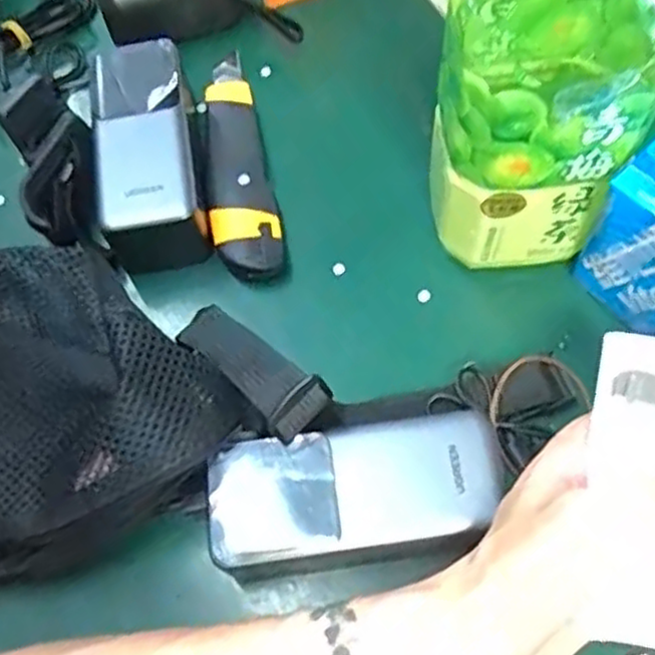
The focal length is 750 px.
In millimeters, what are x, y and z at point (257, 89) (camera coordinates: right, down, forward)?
(-45, -154, 475)

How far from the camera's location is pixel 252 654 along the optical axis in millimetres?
298

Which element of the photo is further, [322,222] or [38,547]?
[322,222]

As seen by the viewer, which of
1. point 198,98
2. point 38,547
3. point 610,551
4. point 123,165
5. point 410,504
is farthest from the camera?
point 198,98

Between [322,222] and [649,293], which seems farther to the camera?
[322,222]

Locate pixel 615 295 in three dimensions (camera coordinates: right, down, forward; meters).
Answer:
(0.151, -0.017, 0.390)

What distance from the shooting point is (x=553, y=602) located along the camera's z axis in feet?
0.93

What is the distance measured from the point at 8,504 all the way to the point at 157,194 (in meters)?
0.17

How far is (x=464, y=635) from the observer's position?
288mm

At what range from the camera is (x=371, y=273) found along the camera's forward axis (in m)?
0.42

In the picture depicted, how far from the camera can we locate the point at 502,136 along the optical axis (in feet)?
1.00

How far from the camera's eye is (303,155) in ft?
1.48

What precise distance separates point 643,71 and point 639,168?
5.5 centimetres

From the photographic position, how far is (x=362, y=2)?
507 mm

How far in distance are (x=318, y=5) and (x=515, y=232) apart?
23.8 centimetres

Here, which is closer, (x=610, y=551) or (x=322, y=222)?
(x=610, y=551)

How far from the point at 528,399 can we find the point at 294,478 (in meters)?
0.13

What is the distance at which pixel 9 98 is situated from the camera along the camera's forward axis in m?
0.39

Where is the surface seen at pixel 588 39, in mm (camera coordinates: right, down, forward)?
(124, -137, 345)

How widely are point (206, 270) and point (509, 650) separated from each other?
9.97 inches

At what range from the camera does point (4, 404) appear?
1.220ft

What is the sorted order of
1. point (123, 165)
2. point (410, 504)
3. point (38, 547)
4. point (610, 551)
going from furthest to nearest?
point (123, 165) → point (38, 547) → point (410, 504) → point (610, 551)

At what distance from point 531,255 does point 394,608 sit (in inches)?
7.95
